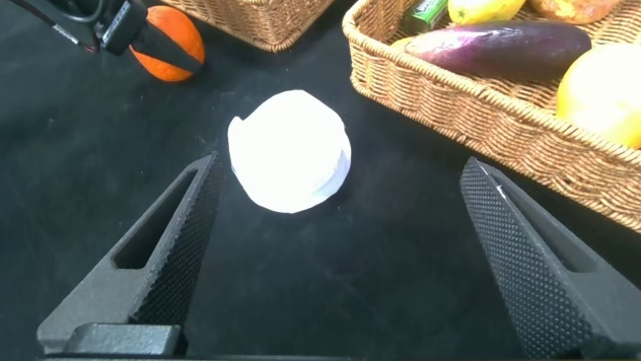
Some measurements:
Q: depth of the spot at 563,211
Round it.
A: 24 cm
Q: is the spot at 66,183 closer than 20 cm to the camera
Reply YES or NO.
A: NO
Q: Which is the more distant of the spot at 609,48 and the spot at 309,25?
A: the spot at 309,25
